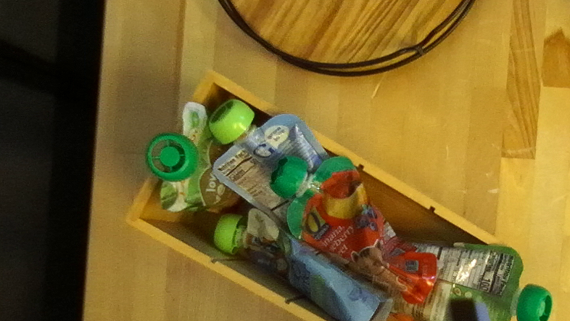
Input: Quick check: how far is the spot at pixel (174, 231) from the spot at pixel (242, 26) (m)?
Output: 0.189 metres
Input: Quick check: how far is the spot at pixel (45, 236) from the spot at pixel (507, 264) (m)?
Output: 0.564 metres
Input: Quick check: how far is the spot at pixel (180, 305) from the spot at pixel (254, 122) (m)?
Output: 0.189 metres
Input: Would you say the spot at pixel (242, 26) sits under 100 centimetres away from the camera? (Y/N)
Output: Y
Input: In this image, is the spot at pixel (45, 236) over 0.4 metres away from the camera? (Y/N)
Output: Y
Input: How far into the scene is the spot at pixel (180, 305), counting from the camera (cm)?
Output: 67.8 centimetres
